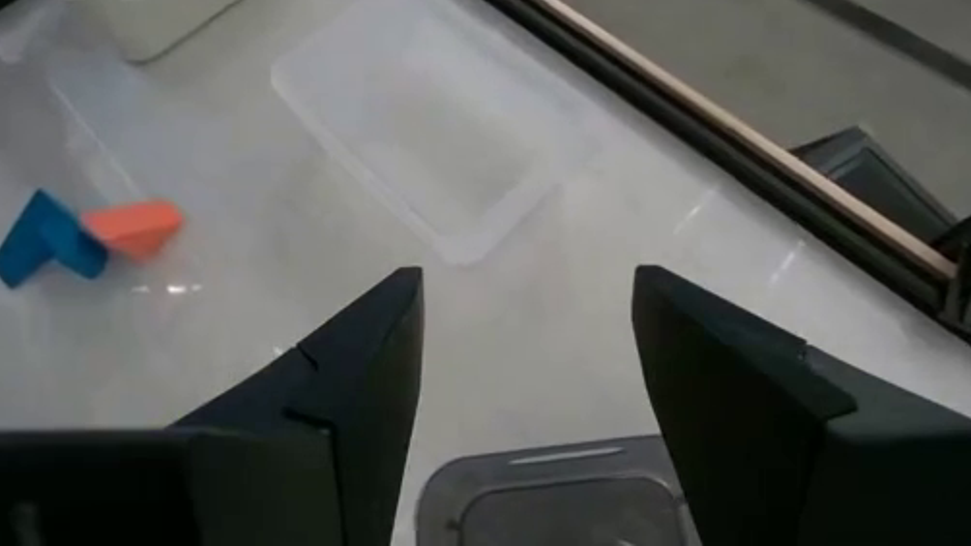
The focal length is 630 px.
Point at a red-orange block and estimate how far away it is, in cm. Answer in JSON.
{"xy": [132, 227], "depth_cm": 41.0}
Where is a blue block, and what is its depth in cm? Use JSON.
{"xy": [47, 237], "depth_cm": 41.1}
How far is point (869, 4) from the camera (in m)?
1.579
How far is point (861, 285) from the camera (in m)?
0.387
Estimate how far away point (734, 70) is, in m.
1.515
